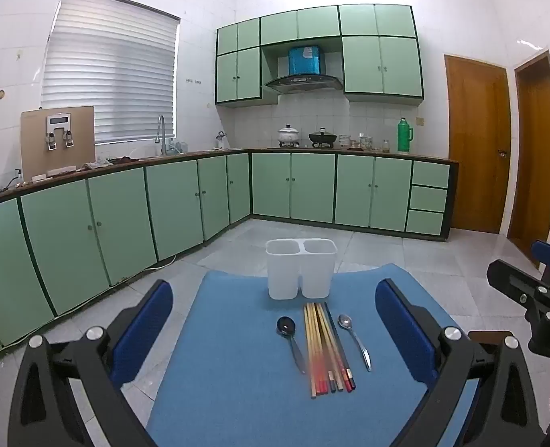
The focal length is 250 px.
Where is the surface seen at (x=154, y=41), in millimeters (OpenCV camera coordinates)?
(-1142, -1705, 1656)

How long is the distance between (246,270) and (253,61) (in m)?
2.219

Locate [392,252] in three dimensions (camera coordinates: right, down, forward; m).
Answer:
(0.982, 0.244, 1.893)

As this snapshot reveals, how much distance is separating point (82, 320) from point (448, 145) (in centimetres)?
355.1

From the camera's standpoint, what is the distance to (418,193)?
199.9 cm

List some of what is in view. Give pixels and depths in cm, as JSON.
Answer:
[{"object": "grey tiled floor", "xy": [393, 248], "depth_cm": 196.4}, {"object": "silver spoon", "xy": [345, 322], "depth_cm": 44.7}, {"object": "black spoon", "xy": [289, 336], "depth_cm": 42.4}, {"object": "blue mat", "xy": [241, 392], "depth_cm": 30.3}, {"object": "white two-compartment utensil holder", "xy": [300, 267], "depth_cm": 50.8}]

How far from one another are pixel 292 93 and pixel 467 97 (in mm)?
2155

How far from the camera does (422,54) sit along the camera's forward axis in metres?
1.952

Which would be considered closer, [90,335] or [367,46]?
[90,335]

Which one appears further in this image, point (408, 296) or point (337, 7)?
point (337, 7)

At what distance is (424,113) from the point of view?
2.195 m

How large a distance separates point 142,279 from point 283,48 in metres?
2.683

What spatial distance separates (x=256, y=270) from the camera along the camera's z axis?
5.529 feet

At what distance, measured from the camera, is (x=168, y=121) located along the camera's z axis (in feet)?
6.913

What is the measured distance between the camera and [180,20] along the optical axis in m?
1.812

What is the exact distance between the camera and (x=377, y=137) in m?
2.496

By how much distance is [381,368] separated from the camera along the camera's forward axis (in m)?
0.327

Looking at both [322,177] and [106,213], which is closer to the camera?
[106,213]
